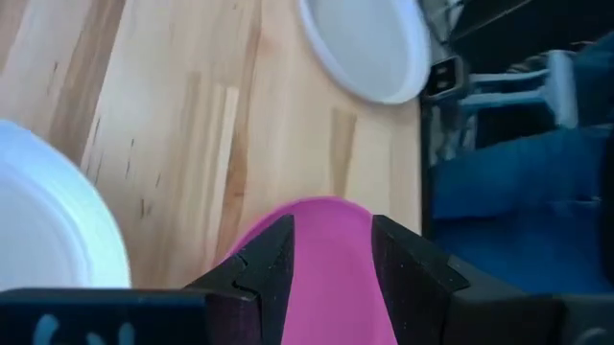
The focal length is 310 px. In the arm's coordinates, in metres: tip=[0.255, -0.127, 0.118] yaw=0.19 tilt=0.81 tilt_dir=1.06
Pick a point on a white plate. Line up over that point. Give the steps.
White plate: pixel (62, 250)
Spot straight below the gripper: (216, 241)
Error right in the picture: about -0.085 m
Error up in the picture: about -0.007 m
Picture right, in the arm's axes = (cos(yaw), sin(yaw)) = (cos(0.19), sin(0.19)) = (0.982, 0.189)
Picture up, in the arm's axes = (-sin(yaw), cos(yaw)) = (-0.189, 0.982)
Move = error right * picture right + error up * picture up = -0.085 * (0.982, 0.189) + (-0.007) * (-0.189, 0.982) = (-0.082, -0.023) m
Goal = tip + move = (0.255, -0.127) + (-0.082, -0.023) = (0.173, -0.150) m
Distance to move = sqrt((-0.082)^2 + (-0.023)^2) = 0.085 m
Lined up already (within 0.02 m)? 0.085 >= 0.02, so no
